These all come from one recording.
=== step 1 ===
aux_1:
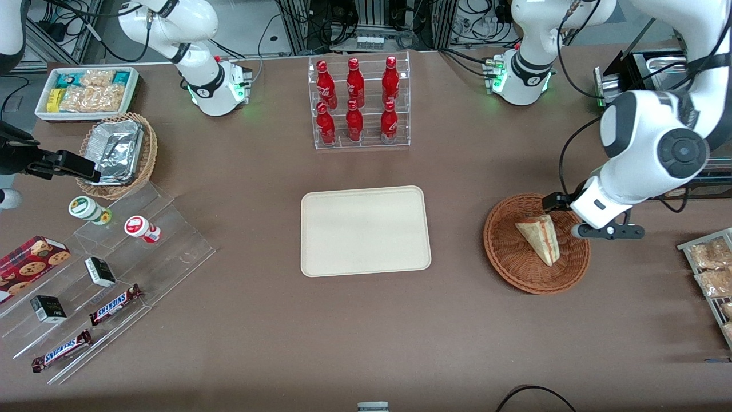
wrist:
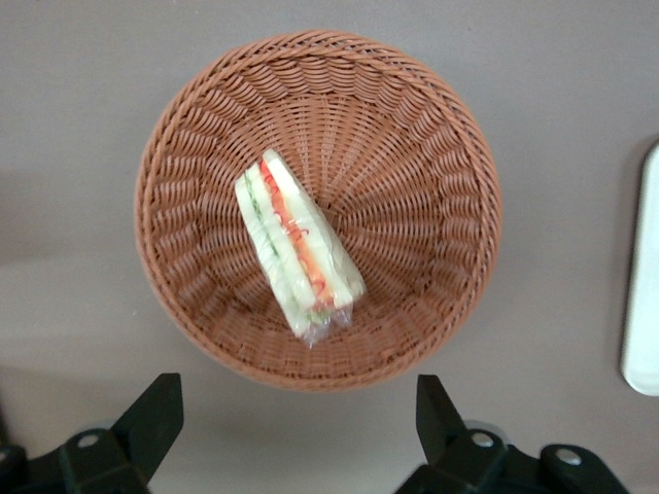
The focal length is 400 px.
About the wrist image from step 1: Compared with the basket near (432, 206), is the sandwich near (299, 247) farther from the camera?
no
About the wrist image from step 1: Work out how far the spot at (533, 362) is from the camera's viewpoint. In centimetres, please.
41.2 cm
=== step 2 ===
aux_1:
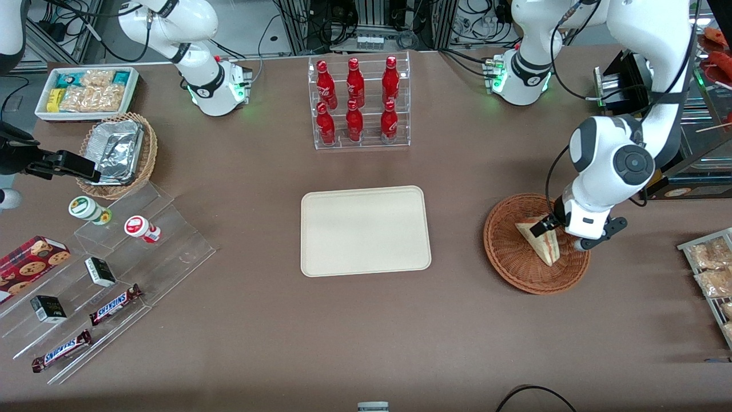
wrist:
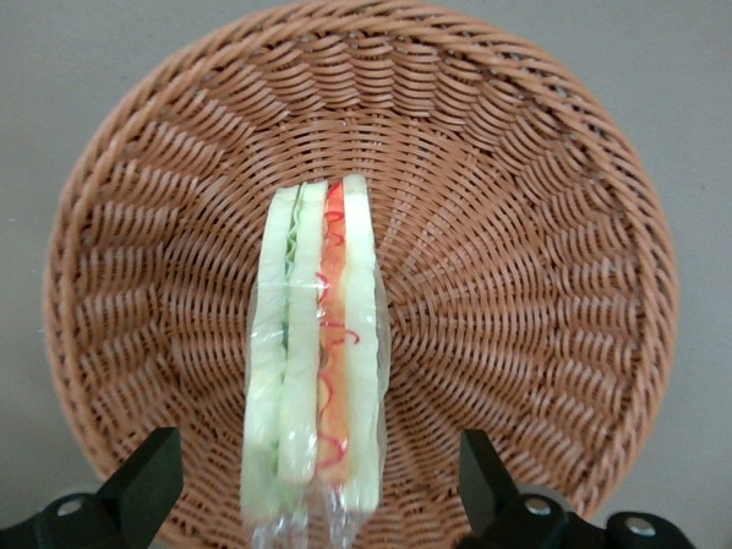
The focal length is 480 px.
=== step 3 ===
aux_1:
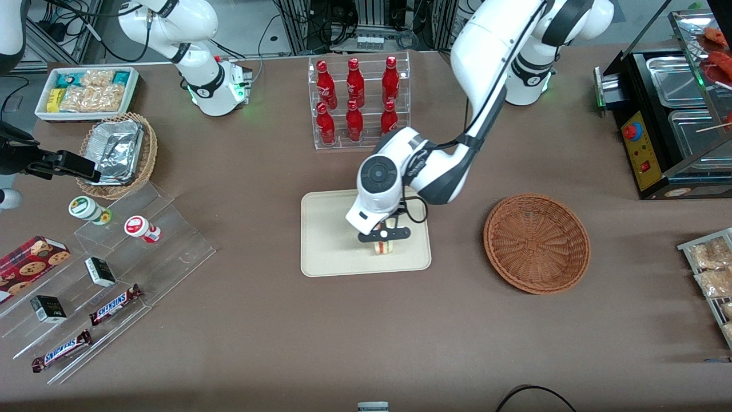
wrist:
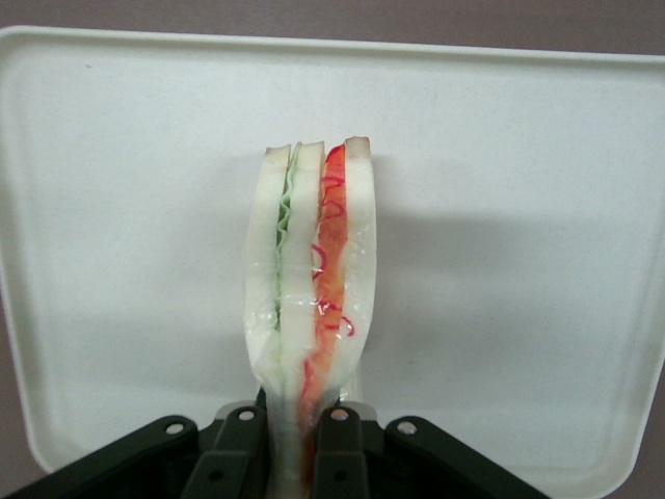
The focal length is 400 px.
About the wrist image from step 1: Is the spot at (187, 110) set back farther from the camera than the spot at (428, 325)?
no
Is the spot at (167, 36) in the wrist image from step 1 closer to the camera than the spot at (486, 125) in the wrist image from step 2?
no
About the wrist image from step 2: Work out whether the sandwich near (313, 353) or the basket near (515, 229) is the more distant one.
the basket
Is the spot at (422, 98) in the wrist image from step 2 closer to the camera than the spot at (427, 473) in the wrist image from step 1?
no
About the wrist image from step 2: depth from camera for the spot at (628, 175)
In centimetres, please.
20.8 cm
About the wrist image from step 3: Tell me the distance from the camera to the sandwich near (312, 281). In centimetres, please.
13.6 cm
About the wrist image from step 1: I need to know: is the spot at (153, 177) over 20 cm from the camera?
yes
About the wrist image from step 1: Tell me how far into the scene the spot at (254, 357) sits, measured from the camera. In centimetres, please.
36.4 cm
